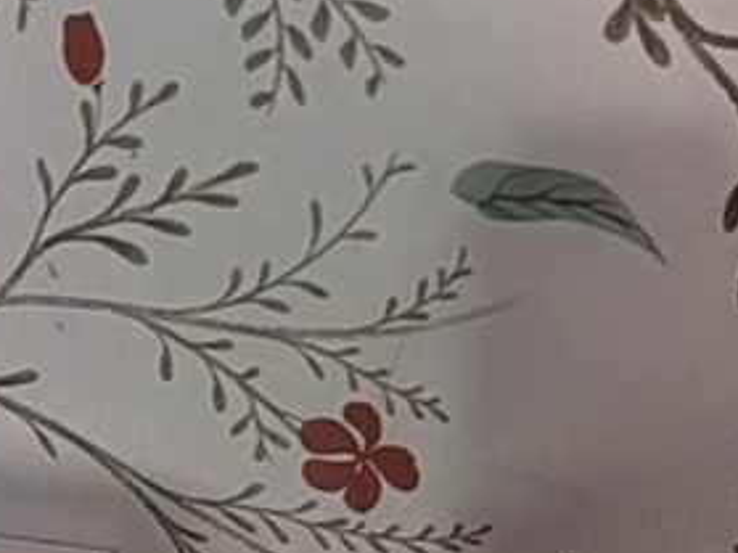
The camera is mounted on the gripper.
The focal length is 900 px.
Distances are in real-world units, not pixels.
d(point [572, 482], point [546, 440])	0.6 centimetres
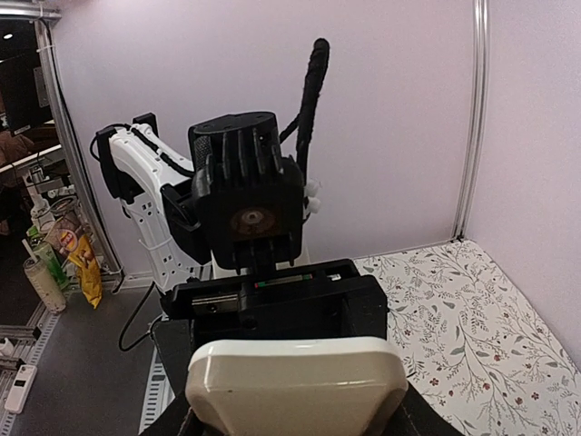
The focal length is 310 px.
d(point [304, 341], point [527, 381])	63.6 centimetres
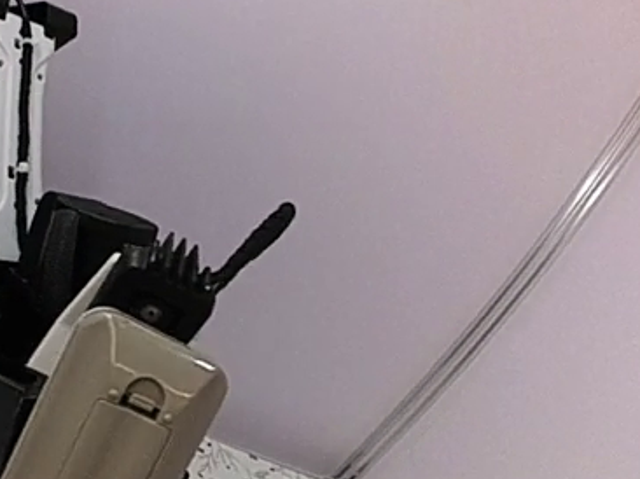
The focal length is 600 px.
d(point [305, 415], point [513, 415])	32.9 centimetres
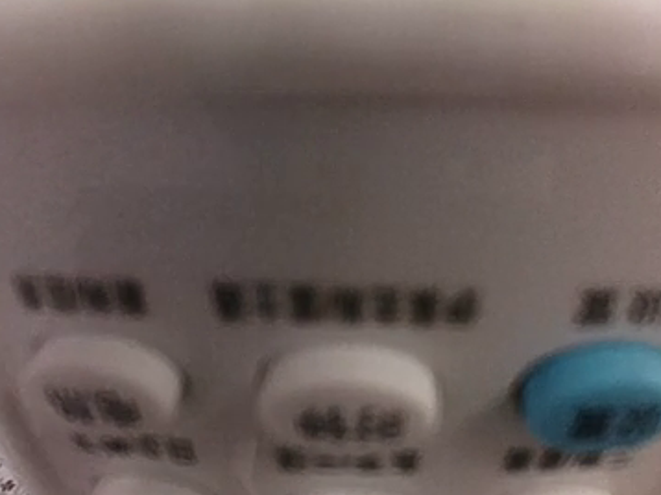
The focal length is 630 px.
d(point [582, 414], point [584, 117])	1.7 centimetres
